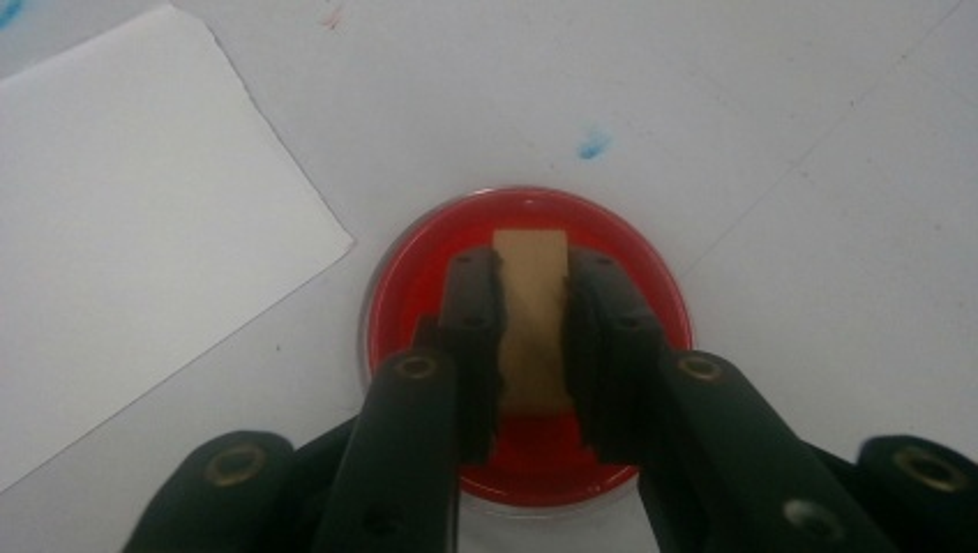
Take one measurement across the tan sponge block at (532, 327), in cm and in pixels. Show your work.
Physical size ~ 3.9 cm
Edge pixels: (530, 230), (535, 414)
Apparent size = sqrt((535 - 530)**2 + (414 - 230)**2) = 184 px
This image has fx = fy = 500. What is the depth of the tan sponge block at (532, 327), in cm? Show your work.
Depth = focal length * physical size / apparent size = 500 * 3.9 / 184 = 10.6 cm
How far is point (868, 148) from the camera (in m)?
0.163
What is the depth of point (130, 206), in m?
0.135
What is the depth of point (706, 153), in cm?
15.7
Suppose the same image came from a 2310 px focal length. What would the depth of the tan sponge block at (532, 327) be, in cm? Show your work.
Depth = focal length * physical size / apparent size = 2310 * 3.9 / 184 = 49.0 cm
